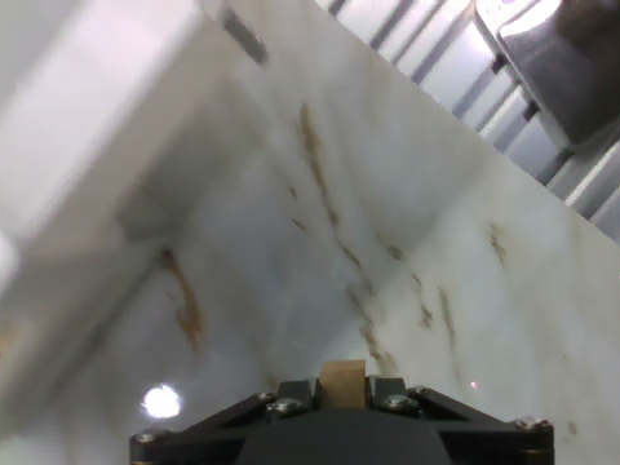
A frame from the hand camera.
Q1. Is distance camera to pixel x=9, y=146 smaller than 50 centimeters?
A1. Yes.

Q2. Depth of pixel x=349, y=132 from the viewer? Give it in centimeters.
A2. Roughly 44.7 centimeters.

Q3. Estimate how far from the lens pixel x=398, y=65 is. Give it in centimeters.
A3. 43.9 centimeters.

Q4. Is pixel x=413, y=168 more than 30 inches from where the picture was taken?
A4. No.

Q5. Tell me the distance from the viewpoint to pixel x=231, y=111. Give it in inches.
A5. That's 18.1 inches.

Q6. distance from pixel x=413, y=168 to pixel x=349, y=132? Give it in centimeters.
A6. My estimate is 5.7 centimeters.

